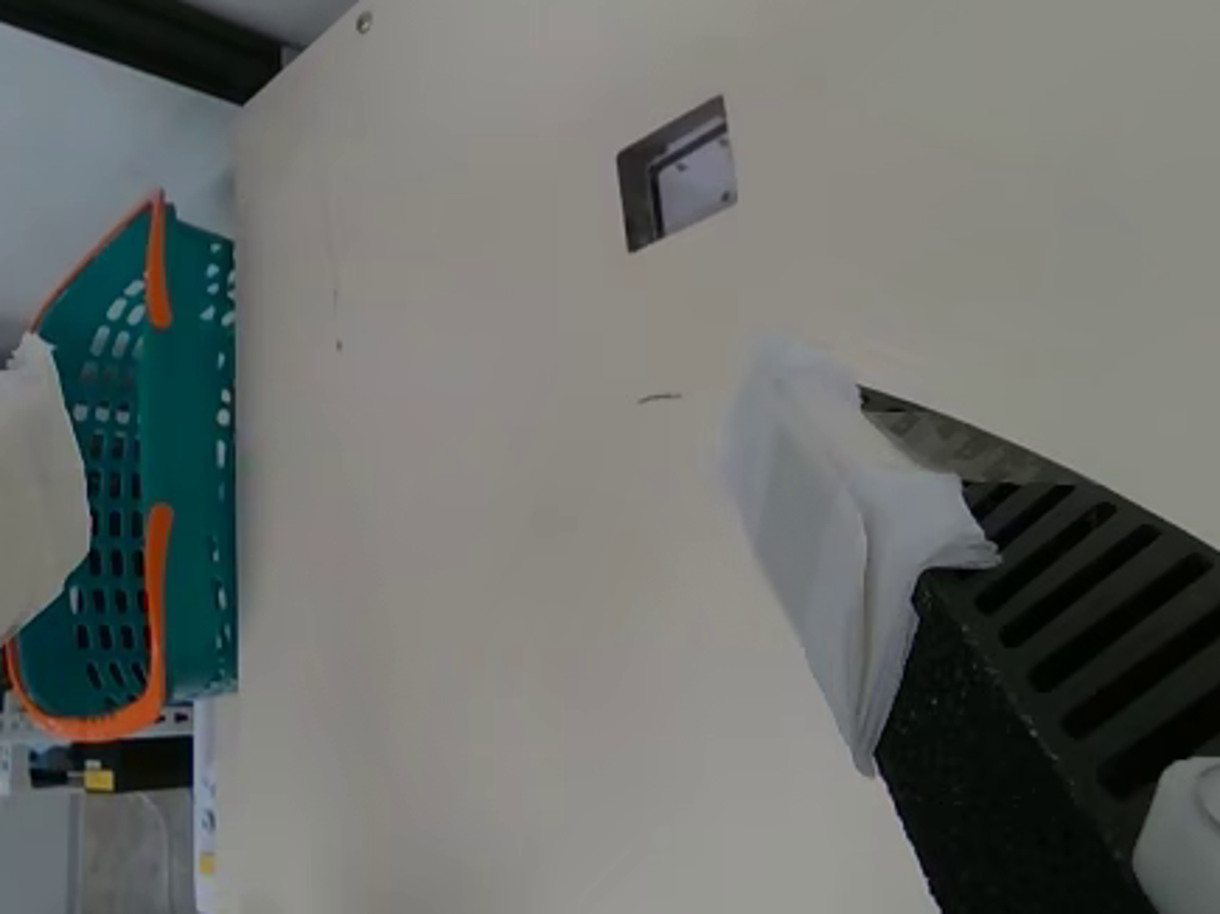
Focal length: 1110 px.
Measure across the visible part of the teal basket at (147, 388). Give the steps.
True size ≈ 38.8 cm
Edges: (119, 734), (137, 210)
Apparent size = sqrt((137 - 119)^2 + (734 - 210)^2) = 524 px
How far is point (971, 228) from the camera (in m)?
0.38
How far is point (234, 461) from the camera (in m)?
0.76
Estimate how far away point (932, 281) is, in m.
0.39
